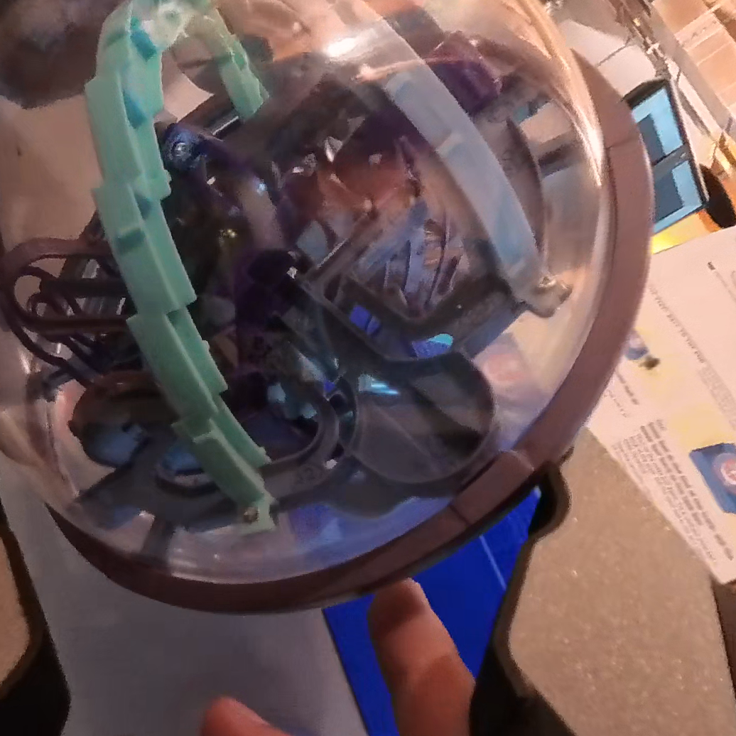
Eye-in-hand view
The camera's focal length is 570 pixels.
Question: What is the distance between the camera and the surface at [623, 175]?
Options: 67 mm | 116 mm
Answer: 116 mm

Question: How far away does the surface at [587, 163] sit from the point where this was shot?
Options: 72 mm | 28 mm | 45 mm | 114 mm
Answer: 114 mm

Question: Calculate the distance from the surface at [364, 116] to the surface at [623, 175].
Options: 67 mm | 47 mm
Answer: 47 mm

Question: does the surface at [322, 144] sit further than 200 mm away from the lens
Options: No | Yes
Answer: No

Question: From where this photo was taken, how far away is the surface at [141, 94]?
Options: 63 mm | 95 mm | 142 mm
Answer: 95 mm

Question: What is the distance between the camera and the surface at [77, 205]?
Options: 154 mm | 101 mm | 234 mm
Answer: 101 mm

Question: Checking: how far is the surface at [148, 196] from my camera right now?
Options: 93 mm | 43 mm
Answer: 93 mm

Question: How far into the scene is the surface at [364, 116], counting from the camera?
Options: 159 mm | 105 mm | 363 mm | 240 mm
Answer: 105 mm

